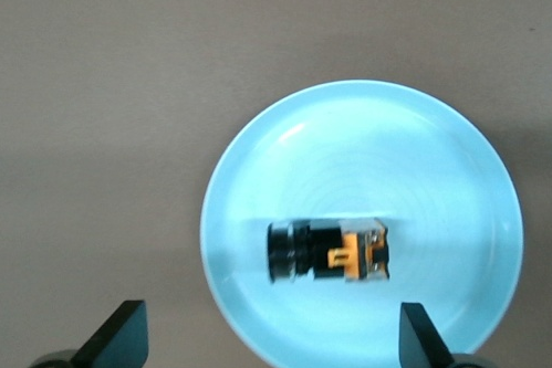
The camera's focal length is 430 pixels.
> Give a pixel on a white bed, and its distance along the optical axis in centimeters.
no white bed visible
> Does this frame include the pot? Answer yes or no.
no
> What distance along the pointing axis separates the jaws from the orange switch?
6.5 cm
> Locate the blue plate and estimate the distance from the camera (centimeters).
(308,181), 26.3 cm
